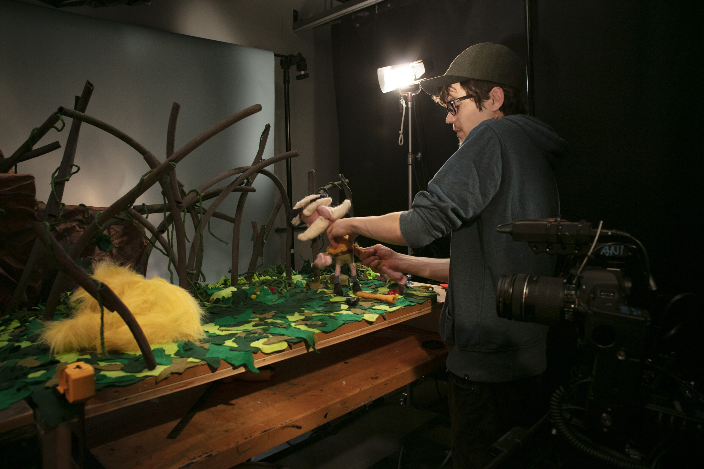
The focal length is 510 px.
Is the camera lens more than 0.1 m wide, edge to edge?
no
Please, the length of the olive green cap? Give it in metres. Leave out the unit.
0.27
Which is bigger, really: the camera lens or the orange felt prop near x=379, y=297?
orange felt prop
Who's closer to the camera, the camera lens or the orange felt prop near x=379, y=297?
camera lens
